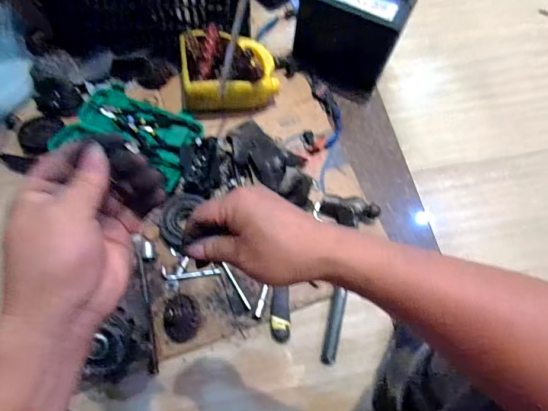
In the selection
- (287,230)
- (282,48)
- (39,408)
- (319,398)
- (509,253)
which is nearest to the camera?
(39,408)

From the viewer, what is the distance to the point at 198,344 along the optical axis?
70.2 cm

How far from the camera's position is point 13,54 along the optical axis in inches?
36.53

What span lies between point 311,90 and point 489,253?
55.5 centimetres

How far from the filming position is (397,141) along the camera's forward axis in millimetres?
920

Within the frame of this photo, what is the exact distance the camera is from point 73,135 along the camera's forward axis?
0.823 meters

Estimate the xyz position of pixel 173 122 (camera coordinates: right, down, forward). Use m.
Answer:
(-0.240, -0.198, 0.873)

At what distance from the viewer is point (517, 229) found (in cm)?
83.7

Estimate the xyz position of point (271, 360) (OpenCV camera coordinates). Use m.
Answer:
(-0.005, 0.299, 0.713)

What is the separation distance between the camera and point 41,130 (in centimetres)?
82.4

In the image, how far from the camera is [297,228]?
0.890ft

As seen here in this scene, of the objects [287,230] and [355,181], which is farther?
[355,181]

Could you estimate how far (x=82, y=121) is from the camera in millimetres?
860

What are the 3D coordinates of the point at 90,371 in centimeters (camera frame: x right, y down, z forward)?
(-27.1, 24.4, 53.0)

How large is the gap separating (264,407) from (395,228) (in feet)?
1.509

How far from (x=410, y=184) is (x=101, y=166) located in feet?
2.519

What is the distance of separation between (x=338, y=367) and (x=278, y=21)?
905mm

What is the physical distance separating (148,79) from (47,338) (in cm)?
84.0

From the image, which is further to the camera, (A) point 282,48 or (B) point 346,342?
(A) point 282,48

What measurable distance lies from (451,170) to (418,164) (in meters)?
0.078

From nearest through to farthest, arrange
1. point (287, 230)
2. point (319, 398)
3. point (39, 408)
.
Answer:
point (39, 408) < point (287, 230) < point (319, 398)

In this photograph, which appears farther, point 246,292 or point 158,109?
point 158,109

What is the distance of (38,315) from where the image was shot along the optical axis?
0.195 metres
